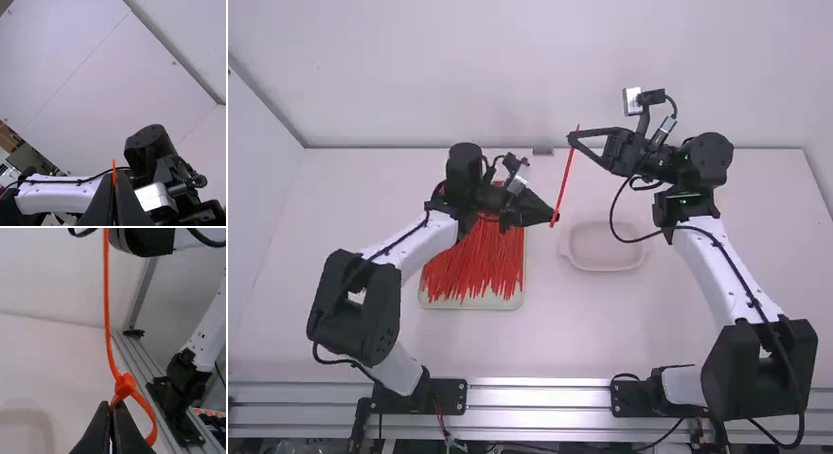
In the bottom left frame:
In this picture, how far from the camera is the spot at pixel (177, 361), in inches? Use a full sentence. The camera sees the spot at pixel (177, 361) at a depth of 16.7 in.
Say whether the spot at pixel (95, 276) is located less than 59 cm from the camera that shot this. Nope.
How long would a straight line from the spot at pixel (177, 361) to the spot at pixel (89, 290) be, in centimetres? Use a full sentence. The estimated distance from the spot at pixel (89, 290) to the spot at pixel (177, 361) is 55.6 cm.
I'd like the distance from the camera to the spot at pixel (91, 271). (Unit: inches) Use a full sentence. Measured from the camera, the spot at pixel (91, 271) is 31.3 in away.
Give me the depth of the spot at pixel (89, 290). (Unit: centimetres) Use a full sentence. Along the camera's viewing axis, the spot at pixel (89, 290) is 83.4 cm out.
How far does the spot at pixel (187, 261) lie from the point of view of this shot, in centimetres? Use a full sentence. Relative to the camera, the spot at pixel (187, 261) sits at a depth of 86.2 cm.
